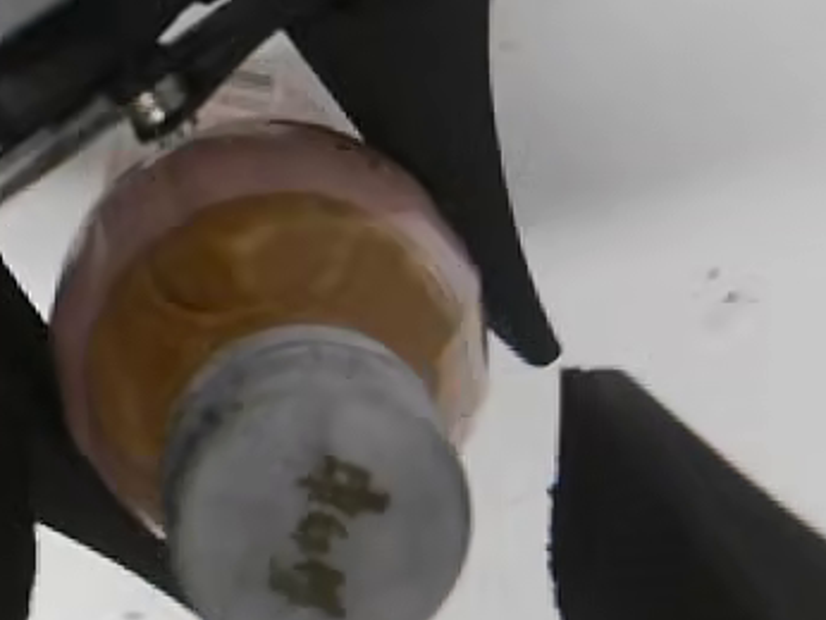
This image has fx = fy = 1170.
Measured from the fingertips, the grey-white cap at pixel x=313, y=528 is 1.4 cm away.
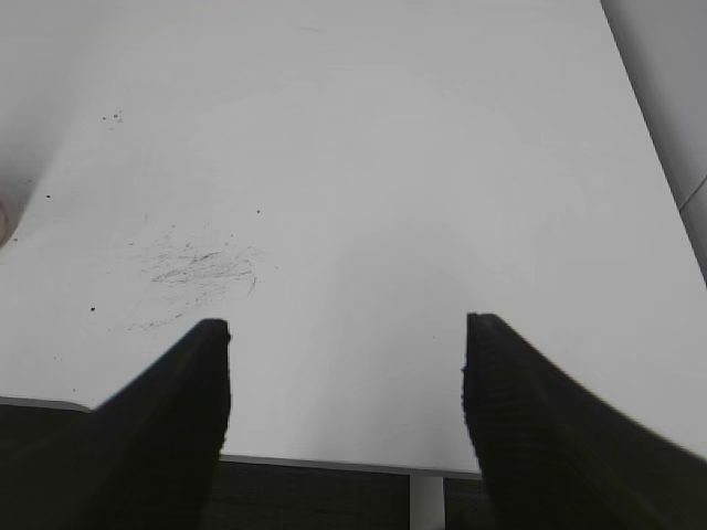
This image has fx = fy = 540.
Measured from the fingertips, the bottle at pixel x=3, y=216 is 38.6 cm away.
